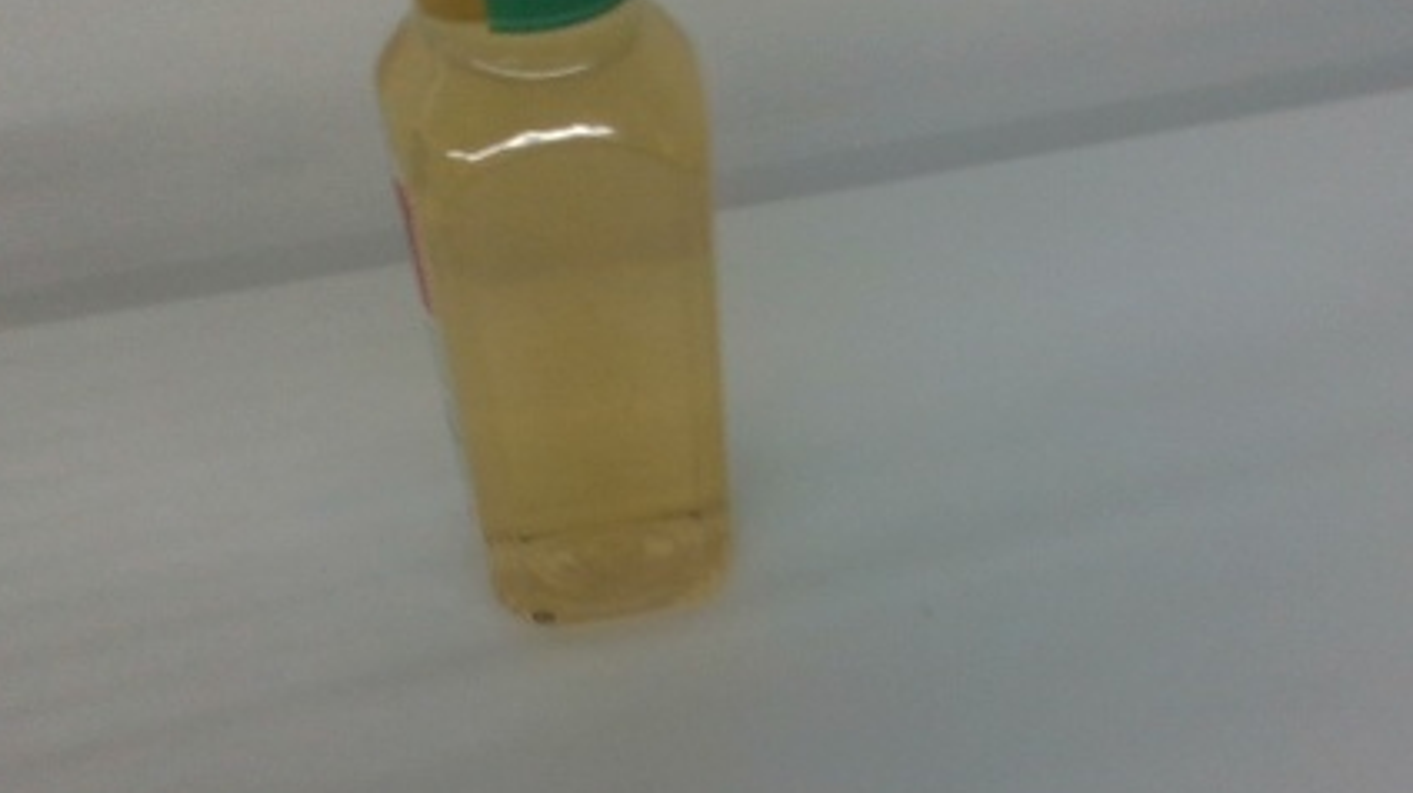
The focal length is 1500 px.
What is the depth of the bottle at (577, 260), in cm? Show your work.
Physical span: about 6.0 cm
Opposite edges: (422, 291), (713, 233)
Span in the image = sqrt((713 - 422)^2 + (291 - 233)^2) = 297 px
Depth = focal length * physical span / span in the image = 1500 * 6.0 / 297 = 30.3 cm
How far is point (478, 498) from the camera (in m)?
0.349
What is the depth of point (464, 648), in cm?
36.8
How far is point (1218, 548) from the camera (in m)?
0.390
